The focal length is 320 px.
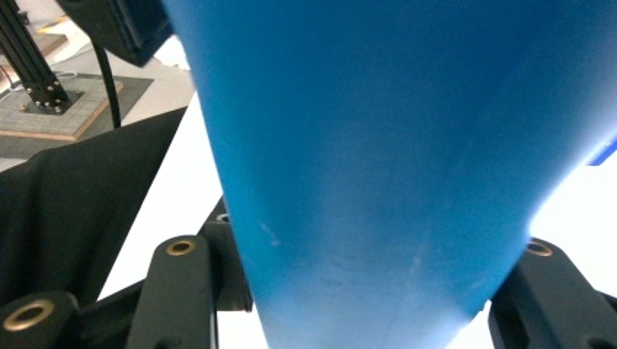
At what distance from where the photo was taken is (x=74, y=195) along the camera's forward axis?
12.76 inches

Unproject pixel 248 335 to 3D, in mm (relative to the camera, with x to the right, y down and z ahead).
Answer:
(-33, 88, 172)

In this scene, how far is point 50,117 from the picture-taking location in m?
1.240

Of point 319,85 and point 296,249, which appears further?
point 296,249

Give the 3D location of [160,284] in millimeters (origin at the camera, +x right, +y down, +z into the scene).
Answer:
(-30, 22, 63)

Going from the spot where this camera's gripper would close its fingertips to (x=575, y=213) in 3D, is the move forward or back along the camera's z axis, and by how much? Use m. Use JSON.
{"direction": "forward", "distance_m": 0.132}

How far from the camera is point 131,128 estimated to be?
0.404 metres

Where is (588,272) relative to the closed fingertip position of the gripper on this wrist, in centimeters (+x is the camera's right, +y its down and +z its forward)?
(17.8, 5.9, 9.7)

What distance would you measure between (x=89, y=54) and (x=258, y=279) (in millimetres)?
2015

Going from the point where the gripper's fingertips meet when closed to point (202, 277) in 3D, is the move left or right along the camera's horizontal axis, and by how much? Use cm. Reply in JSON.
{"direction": "left", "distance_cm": 3.1}

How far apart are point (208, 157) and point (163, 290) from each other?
0.215 metres

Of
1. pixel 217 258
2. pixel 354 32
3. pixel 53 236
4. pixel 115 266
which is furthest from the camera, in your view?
pixel 53 236

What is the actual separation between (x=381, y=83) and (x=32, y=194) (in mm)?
406

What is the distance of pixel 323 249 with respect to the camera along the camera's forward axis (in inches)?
2.15

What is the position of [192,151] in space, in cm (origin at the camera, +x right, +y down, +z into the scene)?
(-9.9, -1.9, 27.1)

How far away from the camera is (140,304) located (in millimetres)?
58

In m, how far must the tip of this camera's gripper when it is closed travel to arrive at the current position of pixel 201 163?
0.178

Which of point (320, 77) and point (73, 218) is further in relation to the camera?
point (73, 218)

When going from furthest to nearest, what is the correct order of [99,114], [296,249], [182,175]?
[99,114]
[182,175]
[296,249]

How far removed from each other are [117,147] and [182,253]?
0.363 m

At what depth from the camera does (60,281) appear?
0.270 meters

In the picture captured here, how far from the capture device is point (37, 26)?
1794mm

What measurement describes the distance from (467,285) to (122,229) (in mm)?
327

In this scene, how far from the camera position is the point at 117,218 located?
1.028ft

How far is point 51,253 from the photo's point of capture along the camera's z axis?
0.927ft

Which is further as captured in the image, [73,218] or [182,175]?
[73,218]
